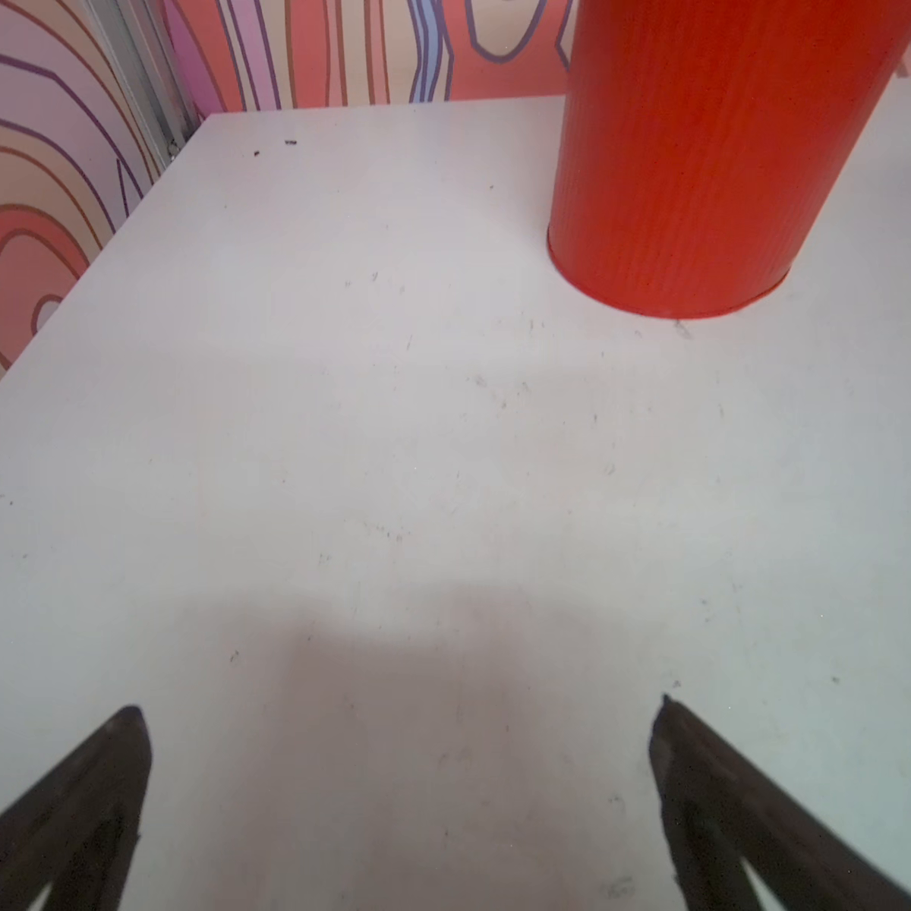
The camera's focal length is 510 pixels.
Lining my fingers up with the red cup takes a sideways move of 99 millimetres to the right.
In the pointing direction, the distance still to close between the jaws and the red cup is 119 millimetres.
